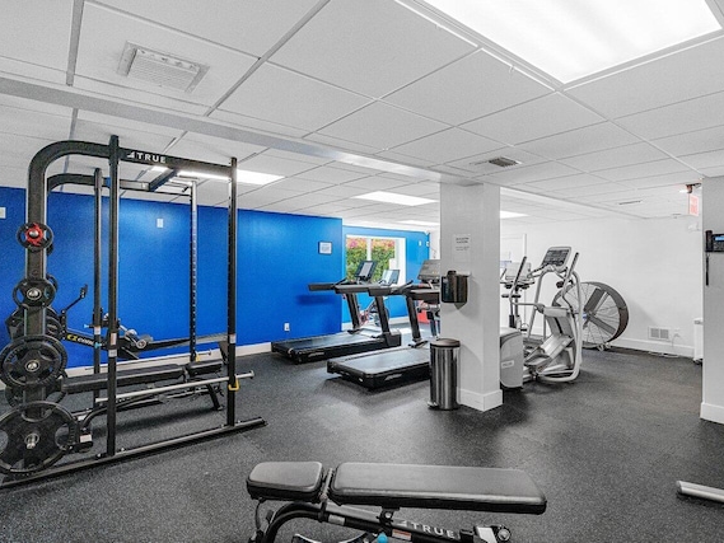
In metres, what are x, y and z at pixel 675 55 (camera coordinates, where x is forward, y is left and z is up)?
(1.73, -1.35, 0.93)

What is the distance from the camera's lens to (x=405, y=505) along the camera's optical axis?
1626 millimetres

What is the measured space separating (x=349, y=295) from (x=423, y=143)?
4840 mm

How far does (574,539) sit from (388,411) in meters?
2.12

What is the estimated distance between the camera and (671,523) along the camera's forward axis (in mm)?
2295

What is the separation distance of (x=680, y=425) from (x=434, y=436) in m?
2.38

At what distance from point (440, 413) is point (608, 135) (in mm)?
2855

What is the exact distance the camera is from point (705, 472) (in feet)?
9.51

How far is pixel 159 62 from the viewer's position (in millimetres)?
1778

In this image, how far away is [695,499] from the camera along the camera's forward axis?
2544 mm

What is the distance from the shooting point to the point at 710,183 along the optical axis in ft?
12.8

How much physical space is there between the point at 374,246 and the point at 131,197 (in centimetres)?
608

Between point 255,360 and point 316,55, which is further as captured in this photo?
point 255,360

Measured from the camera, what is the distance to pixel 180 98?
2149mm

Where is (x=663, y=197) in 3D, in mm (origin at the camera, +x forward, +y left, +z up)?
(5103, -3847, 942)

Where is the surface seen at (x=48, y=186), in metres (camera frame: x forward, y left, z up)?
(3.54, 2.89, 0.79)

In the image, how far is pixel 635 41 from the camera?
1683mm

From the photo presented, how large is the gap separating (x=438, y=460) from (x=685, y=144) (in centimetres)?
298

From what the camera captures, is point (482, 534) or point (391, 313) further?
point (391, 313)

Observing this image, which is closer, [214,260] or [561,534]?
[561,534]

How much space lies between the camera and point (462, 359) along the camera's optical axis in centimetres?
429

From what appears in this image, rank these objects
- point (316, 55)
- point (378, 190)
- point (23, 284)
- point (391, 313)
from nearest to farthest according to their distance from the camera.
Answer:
point (316, 55), point (23, 284), point (378, 190), point (391, 313)

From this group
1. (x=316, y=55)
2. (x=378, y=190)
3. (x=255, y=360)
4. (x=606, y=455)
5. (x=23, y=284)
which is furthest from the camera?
(x=255, y=360)
